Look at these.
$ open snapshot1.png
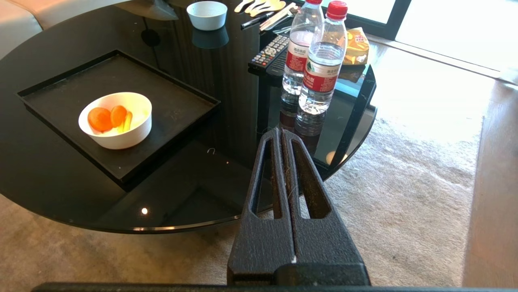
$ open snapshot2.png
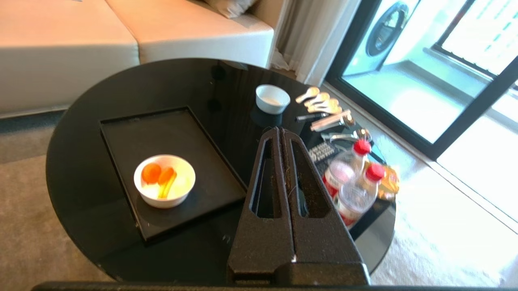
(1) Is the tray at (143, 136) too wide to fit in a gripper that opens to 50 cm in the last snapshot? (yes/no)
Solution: no
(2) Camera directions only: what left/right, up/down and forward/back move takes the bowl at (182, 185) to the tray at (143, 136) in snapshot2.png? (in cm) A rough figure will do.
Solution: left 13, up 11, forward 10
